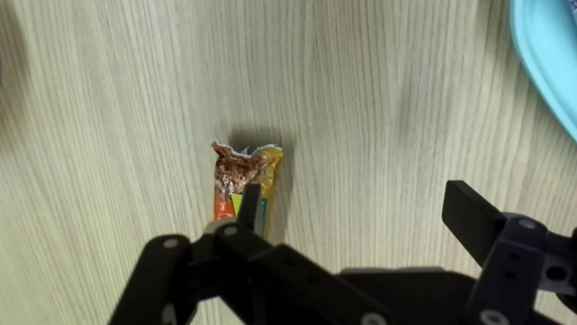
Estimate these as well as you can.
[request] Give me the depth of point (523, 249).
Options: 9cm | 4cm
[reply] 9cm
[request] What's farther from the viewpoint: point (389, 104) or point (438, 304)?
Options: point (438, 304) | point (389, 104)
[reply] point (389, 104)
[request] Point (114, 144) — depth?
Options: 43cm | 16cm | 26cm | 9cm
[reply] 26cm
